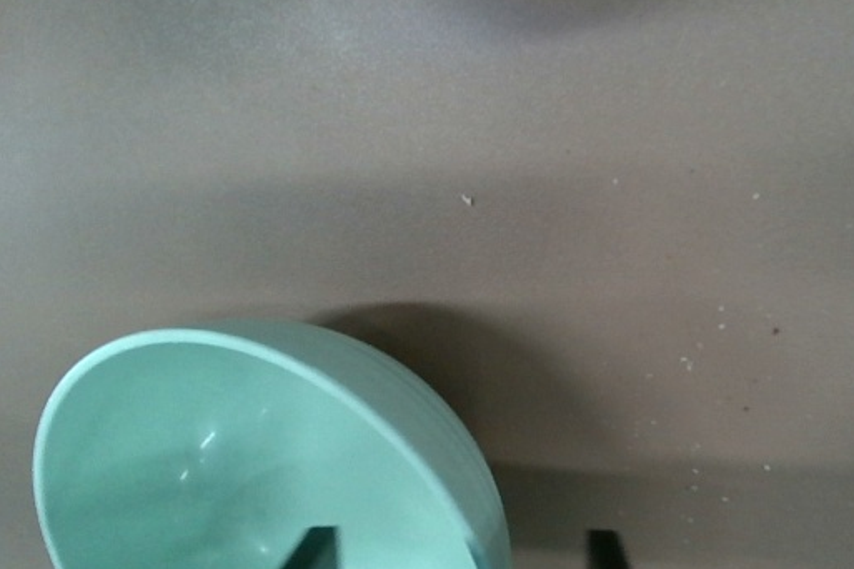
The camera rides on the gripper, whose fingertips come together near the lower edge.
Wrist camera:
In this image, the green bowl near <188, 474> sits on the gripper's left.
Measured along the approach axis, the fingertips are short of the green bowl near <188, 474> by 1.8 in.
